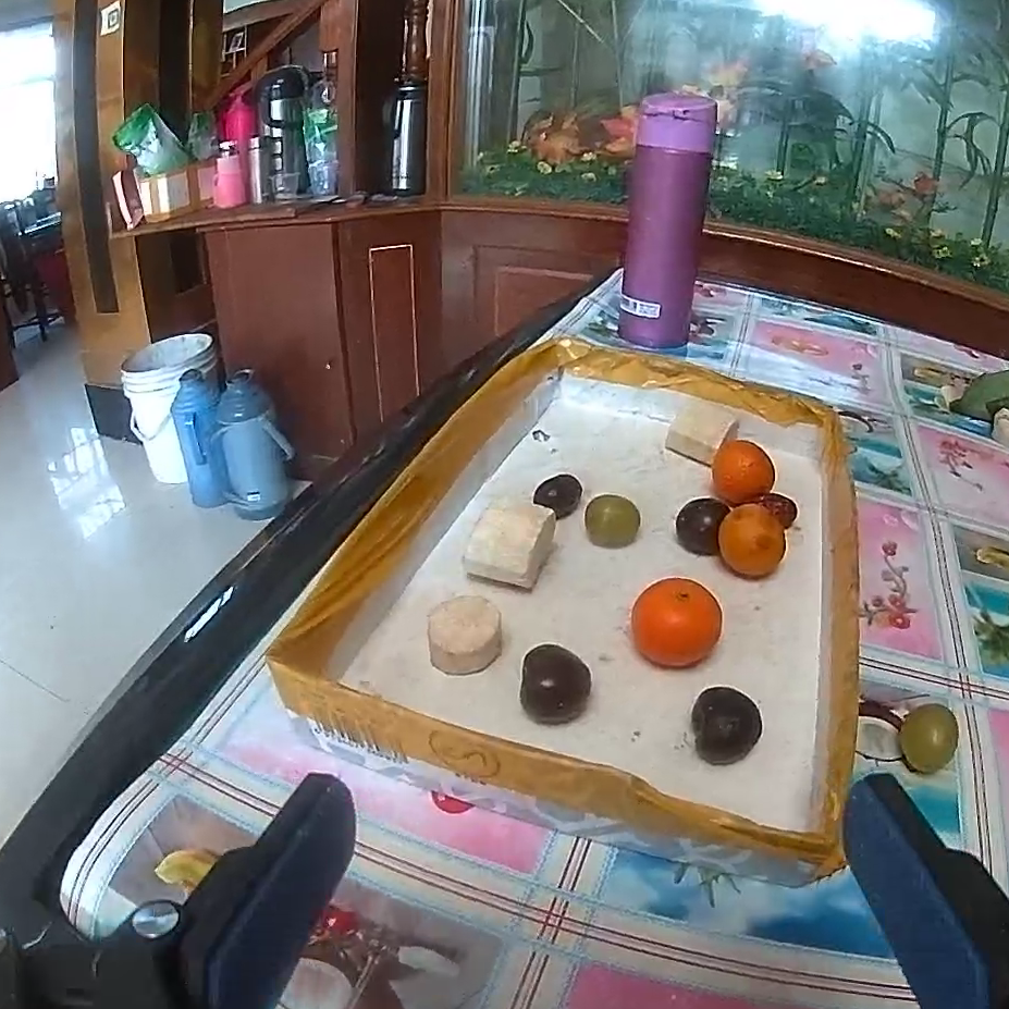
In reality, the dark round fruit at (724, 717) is 1 inch wide.
